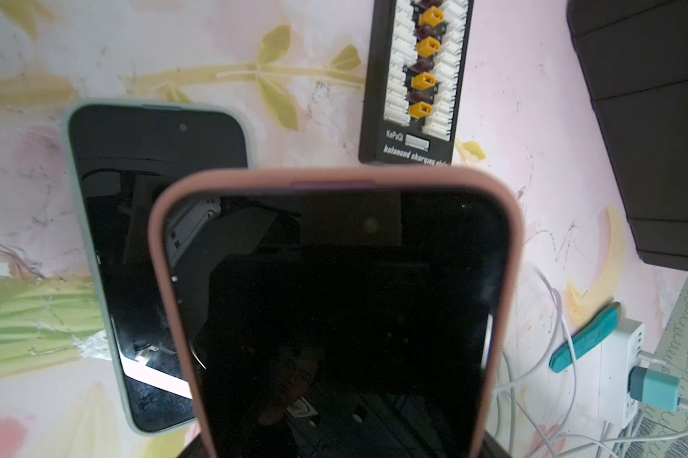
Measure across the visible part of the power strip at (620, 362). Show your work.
Physical size ≈ 15.9 cm
Edge pixels: (616, 425), (624, 318)
Size in pixels = sqrt((624 - 616)^2 + (425 - 318)^2) = 107 px
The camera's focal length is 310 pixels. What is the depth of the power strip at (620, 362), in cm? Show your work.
Distance from the camera = focal length * physical size / size in pixels = 310 * 15.9 / 107 = 46.1 cm
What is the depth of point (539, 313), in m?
0.345
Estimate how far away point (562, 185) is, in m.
0.326
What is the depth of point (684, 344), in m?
0.601
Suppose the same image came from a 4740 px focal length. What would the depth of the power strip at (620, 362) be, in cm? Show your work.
Distance from the camera = focal length * physical size / size in pixels = 4740 * 15.9 / 107 = 704.4 cm
